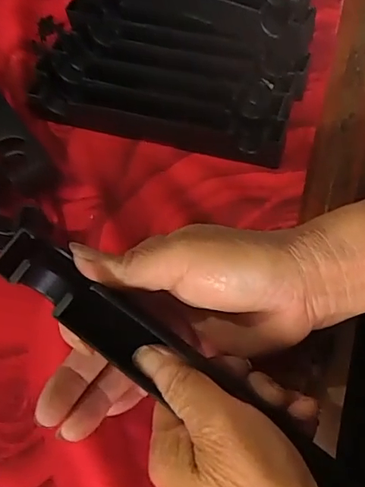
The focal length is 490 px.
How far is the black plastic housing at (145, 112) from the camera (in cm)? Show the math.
Edges: (36, 68), (288, 119)
True span: about 19.6 cm
Span in the image = sqrt((288 - 36)^2 + (119 - 68)^2) = 257 px
Distance from the camera = focal length * true span / span in the image = 490 * 19.6 / 257 = 37.4 cm
